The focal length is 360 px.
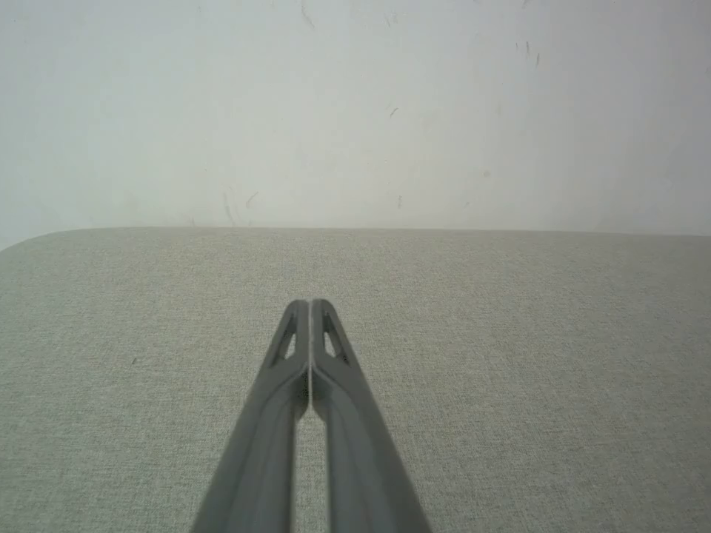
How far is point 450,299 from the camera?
12.44 inches

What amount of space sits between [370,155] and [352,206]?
0.081m

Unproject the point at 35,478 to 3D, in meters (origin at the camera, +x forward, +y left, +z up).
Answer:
(0.163, 0.166, -0.110)

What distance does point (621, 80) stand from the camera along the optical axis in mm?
509

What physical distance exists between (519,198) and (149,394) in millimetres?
567

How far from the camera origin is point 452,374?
0.794 ft

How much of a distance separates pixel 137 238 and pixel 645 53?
0.685m

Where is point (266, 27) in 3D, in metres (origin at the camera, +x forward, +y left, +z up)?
(0.433, 0.107, 0.287)

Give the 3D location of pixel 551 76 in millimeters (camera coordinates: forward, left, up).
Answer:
(497, -256, 249)

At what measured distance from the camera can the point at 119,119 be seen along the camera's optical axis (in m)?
0.464

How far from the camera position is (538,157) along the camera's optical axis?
55.5cm

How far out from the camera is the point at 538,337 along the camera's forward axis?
282 millimetres

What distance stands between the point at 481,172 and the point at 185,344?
1.573 feet

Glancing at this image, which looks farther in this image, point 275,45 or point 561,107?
point 561,107

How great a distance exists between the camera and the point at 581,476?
192 millimetres

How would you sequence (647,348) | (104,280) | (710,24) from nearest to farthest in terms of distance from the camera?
1. (647,348)
2. (104,280)
3. (710,24)

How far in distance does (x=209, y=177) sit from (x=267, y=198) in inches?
3.48

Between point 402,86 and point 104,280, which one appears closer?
point 104,280

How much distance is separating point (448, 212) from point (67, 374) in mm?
526

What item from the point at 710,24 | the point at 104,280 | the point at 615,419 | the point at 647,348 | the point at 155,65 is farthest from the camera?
the point at 710,24

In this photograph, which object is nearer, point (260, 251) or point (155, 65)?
point (260, 251)

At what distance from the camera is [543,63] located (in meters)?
0.488

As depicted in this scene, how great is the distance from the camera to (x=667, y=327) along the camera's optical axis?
0.315 meters
